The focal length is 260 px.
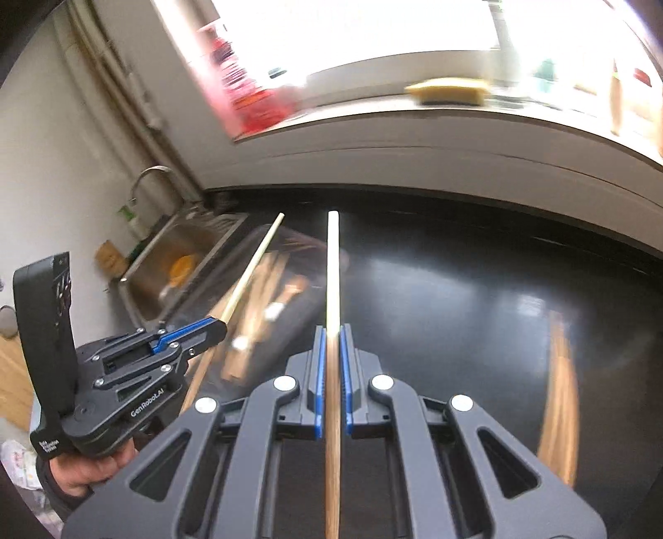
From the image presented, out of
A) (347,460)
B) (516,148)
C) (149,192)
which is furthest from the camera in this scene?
(149,192)

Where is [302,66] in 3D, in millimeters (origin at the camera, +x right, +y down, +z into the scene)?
(-56, -382, 354)

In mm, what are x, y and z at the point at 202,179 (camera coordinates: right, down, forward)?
(-444, -315, 738)

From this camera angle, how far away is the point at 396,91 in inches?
12.73

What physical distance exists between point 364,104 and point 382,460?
479 mm

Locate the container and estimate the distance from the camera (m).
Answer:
(302, 248), 0.400 m

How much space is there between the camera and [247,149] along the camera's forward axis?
1.673ft

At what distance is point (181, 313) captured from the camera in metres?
0.387

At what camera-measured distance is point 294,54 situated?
1.097ft

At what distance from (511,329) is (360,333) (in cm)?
18.4

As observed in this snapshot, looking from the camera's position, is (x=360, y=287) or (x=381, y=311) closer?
(x=381, y=311)

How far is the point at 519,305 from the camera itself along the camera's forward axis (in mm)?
245

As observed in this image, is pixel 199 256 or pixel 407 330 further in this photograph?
pixel 199 256

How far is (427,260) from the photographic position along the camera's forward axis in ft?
1.105

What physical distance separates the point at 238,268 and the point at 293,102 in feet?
1.110

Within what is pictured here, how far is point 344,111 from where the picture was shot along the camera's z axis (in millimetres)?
347

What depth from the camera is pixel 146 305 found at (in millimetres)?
670

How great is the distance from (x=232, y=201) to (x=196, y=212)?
0.128m
